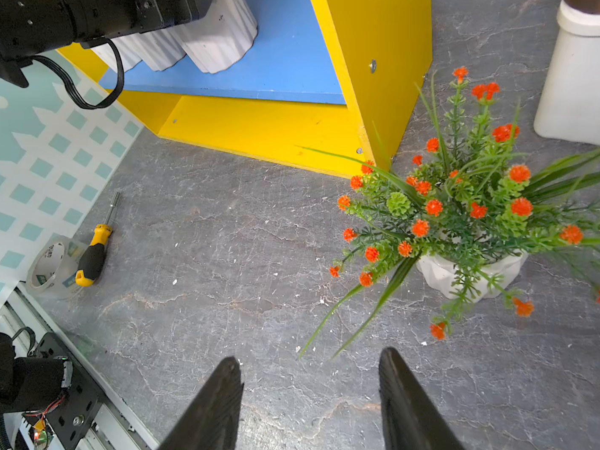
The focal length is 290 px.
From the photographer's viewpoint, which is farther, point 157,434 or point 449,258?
point 157,434

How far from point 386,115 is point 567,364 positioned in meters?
0.257

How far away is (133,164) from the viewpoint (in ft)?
2.030

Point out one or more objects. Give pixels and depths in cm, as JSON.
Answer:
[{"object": "yellow screwdriver", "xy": [94, 252], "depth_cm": 50.9}]

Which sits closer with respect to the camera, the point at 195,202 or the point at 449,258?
the point at 449,258

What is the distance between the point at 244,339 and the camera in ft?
1.151

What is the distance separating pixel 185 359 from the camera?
374 millimetres

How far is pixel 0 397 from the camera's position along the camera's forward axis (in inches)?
13.89

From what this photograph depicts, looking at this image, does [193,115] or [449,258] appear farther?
[193,115]

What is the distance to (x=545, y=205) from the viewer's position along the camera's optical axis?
0.155 m

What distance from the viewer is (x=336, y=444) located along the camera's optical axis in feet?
0.889

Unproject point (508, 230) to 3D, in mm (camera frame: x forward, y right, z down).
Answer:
(156, 115, 3)

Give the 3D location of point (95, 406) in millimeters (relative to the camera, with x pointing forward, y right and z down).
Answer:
(393, -275, 227)

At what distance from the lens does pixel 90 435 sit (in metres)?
0.387

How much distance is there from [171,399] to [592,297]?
17.55 inches

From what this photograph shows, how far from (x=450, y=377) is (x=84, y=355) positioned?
1.681ft

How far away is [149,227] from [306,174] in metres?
0.303

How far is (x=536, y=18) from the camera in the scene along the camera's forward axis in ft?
1.179
